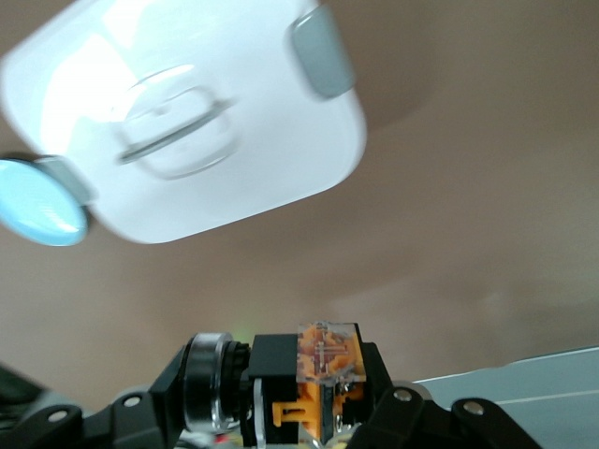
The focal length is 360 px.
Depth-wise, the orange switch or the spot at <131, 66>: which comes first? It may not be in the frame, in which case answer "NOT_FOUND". the orange switch
